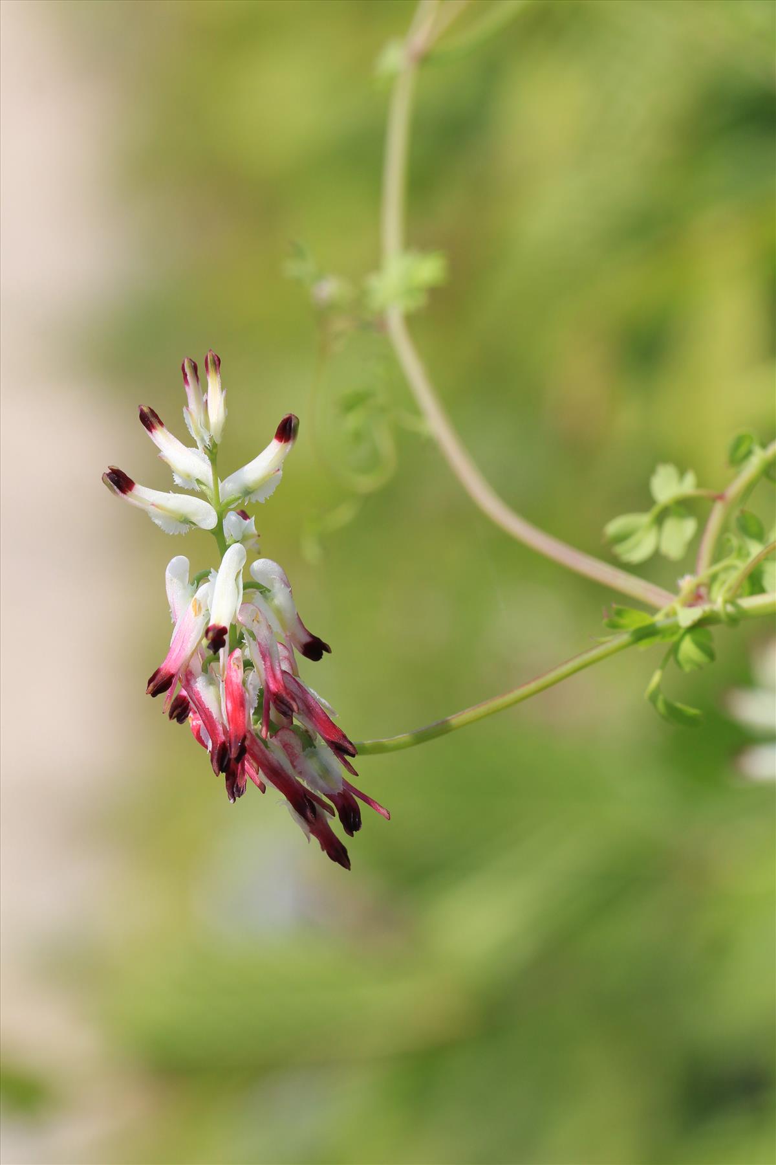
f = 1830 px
Q1. i need the depth for the flower bud at (215,396)
[1] 16.8cm
[2] 72.0cm
[3] 34.8cm
A1. 1

Q2. i need the depth for the white flower at (161,503)
[1] 29.0cm
[2] 16.9cm
[3] 9.9cm
[4] 5.8cm
A2. 2

Q3. i need the depth for the white petal at (228,586)
[1] 4.1cm
[2] 8.2cm
[3] 16.7cm
[4] 33.8cm
A3. 3

